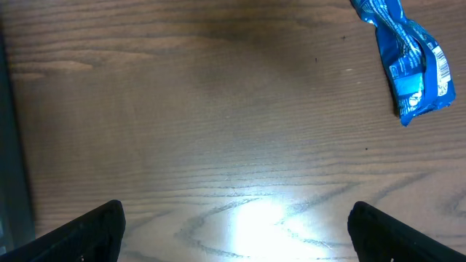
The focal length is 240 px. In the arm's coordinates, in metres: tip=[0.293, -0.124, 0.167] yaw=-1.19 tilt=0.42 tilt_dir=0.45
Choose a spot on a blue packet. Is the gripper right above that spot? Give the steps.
Blue packet: pixel (415, 62)
Going straight down, the gripper lands at: (238, 155)
Offset right in the image ~ 0.185 m
Offset up in the image ~ 0.102 m
Image right, in the arm's axes = (cos(yaw), sin(yaw)) = (cos(-1.19), sin(-1.19)) = (0.372, -0.928)
Image up, in the arm's axes = (-sin(yaw), cos(yaw)) = (0.928, 0.372)
Move = offset right * image right + offset up * image up = 0.185 * (0.372, -0.928) + 0.102 * (0.928, 0.372) = (0.163, -0.134) m
Goal = tip + move = (0.293, -0.124) + (0.163, -0.134) = (0.456, -0.258) m
Length of the move = sqrt(0.163**2 + (-0.134)**2) = 0.211 m
Lined up (within 0.02 m)? 0.211 >= 0.02, so no
